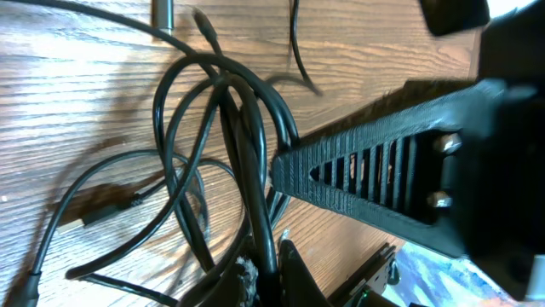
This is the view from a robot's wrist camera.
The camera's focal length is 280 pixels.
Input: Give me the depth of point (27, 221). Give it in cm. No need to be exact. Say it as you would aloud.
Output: sixteen centimetres
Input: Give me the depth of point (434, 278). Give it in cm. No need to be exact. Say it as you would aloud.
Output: ninety-four centimetres
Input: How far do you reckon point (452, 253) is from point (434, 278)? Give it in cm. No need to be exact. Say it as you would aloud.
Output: one hundred four centimetres
